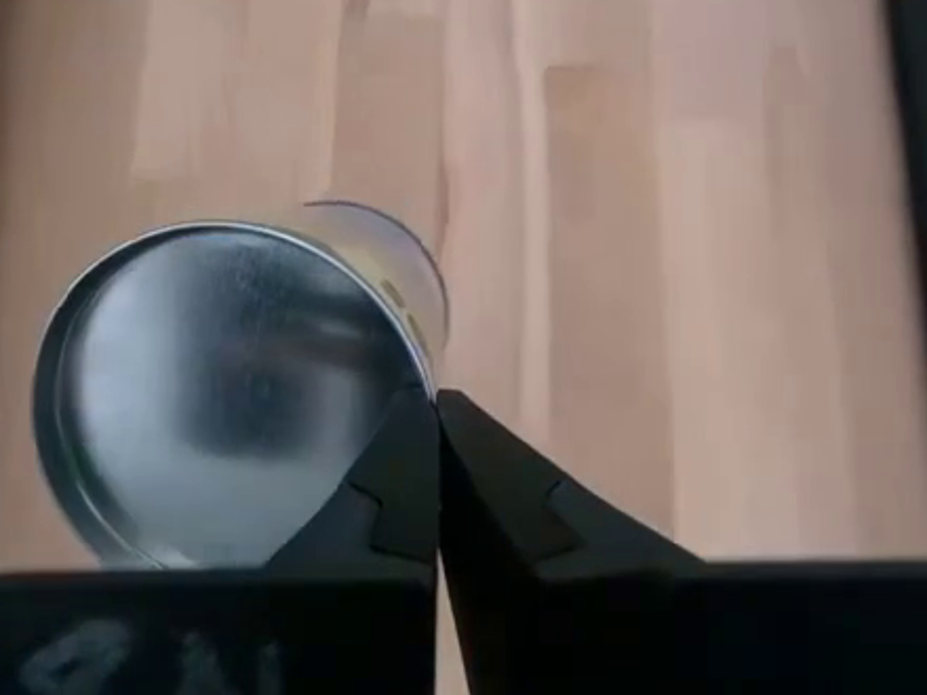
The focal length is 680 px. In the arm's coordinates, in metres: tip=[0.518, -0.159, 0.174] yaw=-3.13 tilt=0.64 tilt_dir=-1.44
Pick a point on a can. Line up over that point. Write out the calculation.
Can: at (232, 392)
Going straight down, the gripper lands at: (436, 474)
Error right in the image ≈ -0.035 m
Error up in the image ≈ 0.007 m
Image right, in the arm's axes = (cos(yaw), sin(yaw)) = (cos(-3.13), sin(-3.13)) = (-1.000, -0.012)
Image up, in the arm's axes = (-sin(yaw), cos(yaw)) = (0.012, -1.000)
Move = error right × image right + error up × image up = -0.035 × (-1.000, -0.012) + 0.007 × (0.012, -1.000) = (0.035, -0.007) m
Target = tip + move = (0.518, -0.159) + (0.035, -0.007) = (0.553, -0.166) m
Length of the move = √(0.035² + (-0.007)²) = 0.036 m
Already lined up (within 0.02 m)? 0.036 ≥ 0.02, so no
